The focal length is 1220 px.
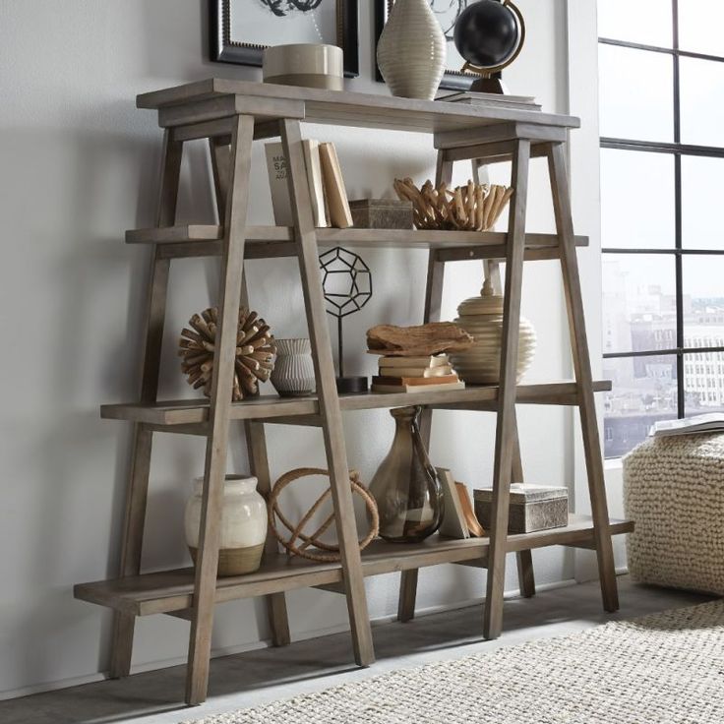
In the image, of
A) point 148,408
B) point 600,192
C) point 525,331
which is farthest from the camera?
point 600,192

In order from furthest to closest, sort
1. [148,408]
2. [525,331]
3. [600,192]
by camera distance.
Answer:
[600,192], [525,331], [148,408]

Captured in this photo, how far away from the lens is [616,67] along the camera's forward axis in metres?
4.29

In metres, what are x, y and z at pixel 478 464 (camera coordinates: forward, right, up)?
(3.74, 0.36, -0.31)

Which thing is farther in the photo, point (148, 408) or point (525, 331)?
point (525, 331)

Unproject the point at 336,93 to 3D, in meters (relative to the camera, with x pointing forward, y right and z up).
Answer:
(2.88, -0.06, 0.63)

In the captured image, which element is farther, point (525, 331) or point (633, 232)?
point (633, 232)

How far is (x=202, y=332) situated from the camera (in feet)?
9.36

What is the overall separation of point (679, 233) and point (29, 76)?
256 cm

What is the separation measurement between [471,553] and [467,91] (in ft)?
4.23

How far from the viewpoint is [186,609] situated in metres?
2.72

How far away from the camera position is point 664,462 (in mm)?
3715

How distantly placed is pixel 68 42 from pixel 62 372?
0.77 metres

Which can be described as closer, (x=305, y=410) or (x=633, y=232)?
(x=305, y=410)

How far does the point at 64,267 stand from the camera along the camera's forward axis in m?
2.87

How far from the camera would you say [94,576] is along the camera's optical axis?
2.94 metres

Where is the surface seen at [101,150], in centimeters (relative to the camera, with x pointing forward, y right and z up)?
(294, -62, 51)

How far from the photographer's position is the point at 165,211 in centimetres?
297

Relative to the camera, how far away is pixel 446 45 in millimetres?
3348

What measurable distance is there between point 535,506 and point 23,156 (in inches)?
65.1

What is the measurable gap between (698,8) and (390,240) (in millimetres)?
2170

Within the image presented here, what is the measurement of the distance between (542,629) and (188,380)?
47.5 inches

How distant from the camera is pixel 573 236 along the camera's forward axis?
135 inches
